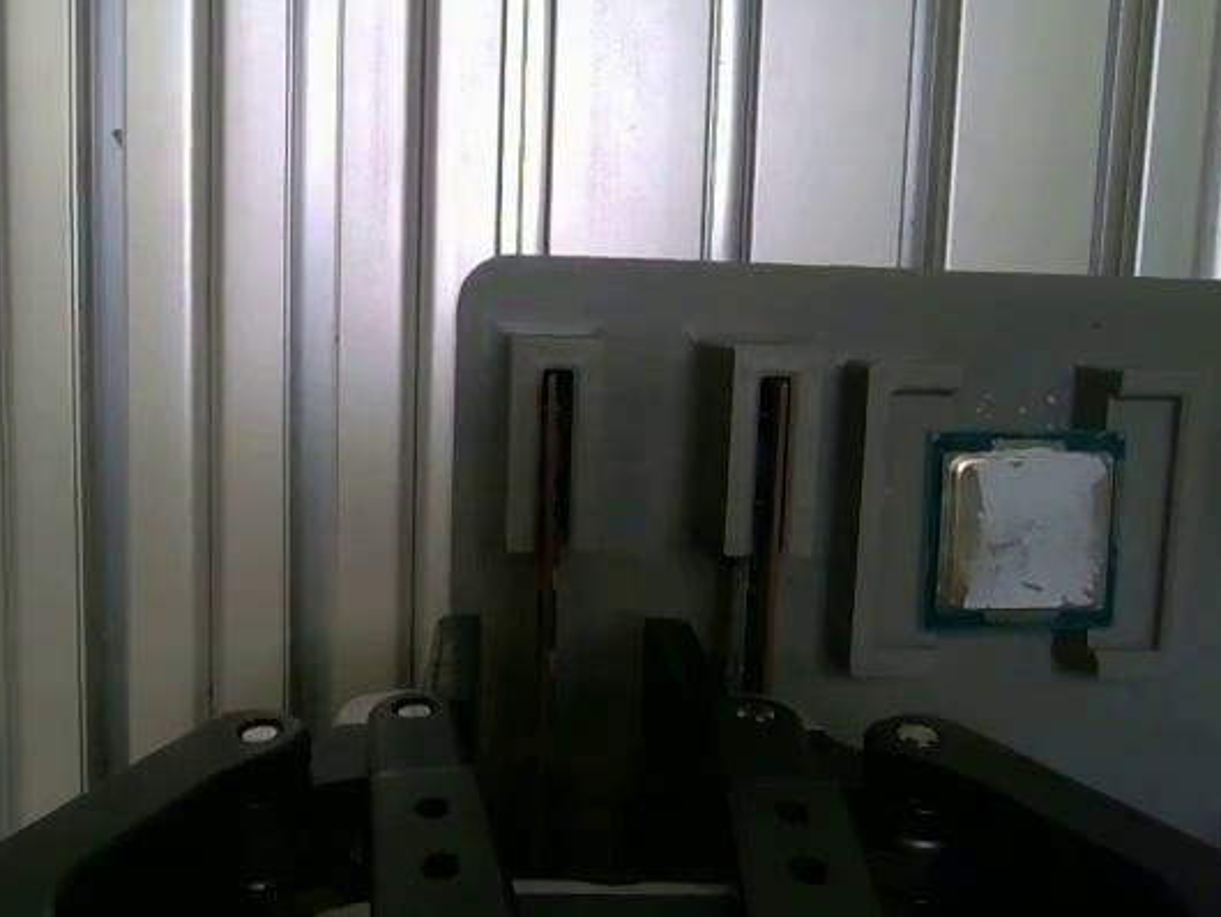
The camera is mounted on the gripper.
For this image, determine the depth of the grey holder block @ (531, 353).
14.7 cm
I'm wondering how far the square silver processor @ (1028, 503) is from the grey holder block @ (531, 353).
9.5 cm
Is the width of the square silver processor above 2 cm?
Yes
